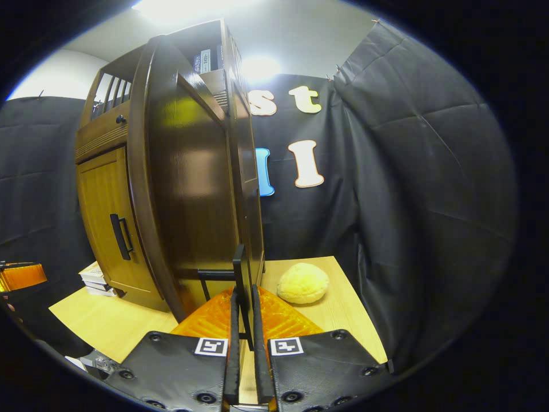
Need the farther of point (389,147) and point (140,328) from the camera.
Point (389,147)
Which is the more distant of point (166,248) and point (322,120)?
Point (322,120)
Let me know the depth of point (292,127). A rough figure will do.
97 centimeters
